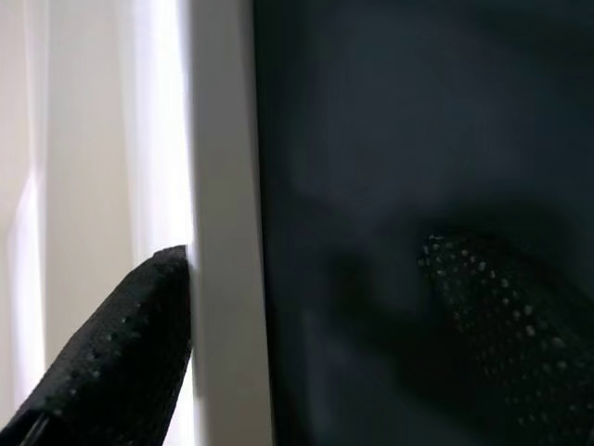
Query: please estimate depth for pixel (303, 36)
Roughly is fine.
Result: Depth: 11 cm.
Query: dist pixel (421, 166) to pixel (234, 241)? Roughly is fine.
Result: Approximately 5 cm.
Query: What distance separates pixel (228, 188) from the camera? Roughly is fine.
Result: I'd say 9 cm.
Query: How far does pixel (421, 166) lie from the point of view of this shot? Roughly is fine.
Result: 10 cm, roughly.
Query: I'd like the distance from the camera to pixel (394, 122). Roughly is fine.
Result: About 10 cm from the camera.
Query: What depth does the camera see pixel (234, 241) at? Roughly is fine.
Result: Close to 9 cm.
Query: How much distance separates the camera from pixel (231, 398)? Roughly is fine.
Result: 9 cm.
